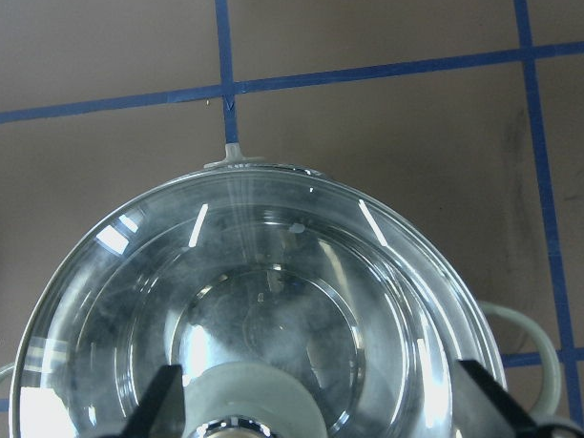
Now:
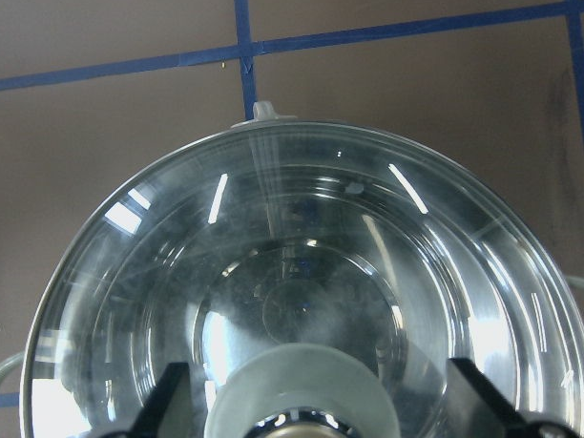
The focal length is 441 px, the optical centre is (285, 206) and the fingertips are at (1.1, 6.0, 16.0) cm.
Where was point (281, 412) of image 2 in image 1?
[224, 418]
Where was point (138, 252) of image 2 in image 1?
[125, 270]
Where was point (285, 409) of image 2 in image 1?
[227, 416]
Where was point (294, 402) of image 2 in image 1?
[236, 410]
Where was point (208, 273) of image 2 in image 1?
[187, 291]
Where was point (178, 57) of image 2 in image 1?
[167, 95]
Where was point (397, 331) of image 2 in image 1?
[356, 350]
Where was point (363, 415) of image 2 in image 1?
[294, 427]
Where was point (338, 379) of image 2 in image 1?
[271, 393]
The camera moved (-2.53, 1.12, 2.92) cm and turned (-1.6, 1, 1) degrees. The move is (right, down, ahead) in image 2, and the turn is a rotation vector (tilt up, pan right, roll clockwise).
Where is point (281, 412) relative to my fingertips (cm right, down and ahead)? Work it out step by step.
Same point in image 1: (224, 418)
Lens distortion: small
Corrected for the turn = (224, 418) rotated by (1.6, -1, -1) degrees = (221, 405)
Shift in x = 221 − 281 = -60 px
Pixels from centre = 221 − 285 = -64 px
Depth = (focal length × move right − pixels from centre × move ahead) ÷ shift = (441 × (-2.53) − (-64) × 2.92) ÷ (-60) = (-1115.73 − (-186.88)) ÷ (-60) = -928.85 ÷ (-60) = 15.5 cm
Right of the camera = (x − centre x) × depth ÷ focal length = (281 − 285) × 15.5 ÷ 441 = -0.1 cm
Down from the camera = (y − centre y) × depth ÷ focal length = (412 − 206) × 15.5 ÷ 441 = 7.2 cm
From the fingertips = (right, down, depth) − fingertips = (-0.1, 7.2, 15.5) − (1.1, 6.0, 16.0) = (-1.2, 1.2, -0.5) cm
If I closed now, would that point be between the fingertips? maybe
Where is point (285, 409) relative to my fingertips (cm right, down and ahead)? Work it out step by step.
Same point in image 1: (227, 416)
Lens distortion: small
Corrected for the turn = (227, 416) rotated by (1.6, -1, -1) degrees = (223, 403)
Shift in x = 223 − 285 = -62 px
Pixels from centre = 223 − 285 = -62 px
Depth = (focal length × move right − pixels from centre × move ahead) ÷ shift = (441 × (-2.53) − (-62) × 2.92) ÷ (-62) = (-1115.73 − (-181.04)) ÷ (-62) = -934.69 ÷ (-62) = 15.1 cm
Right of the camera = (x − centre x) × depth ÷ focal length = (285 − 285) × 15.1 ÷ 441 = 0.0 cm
Down from the camera = (y − centre y) × depth ÷ focal length = (409 − 206) × 15.1 ÷ 441 = 7.0 cm
From the fingertips = (right, down, depth) − fingertips = (0.0, 7.0, 15.1) − (1.1, 6.0, 16.0) = (-1.1, 1.0, -0.9) cm
If I closed now, would that point be between the fingertips? yes
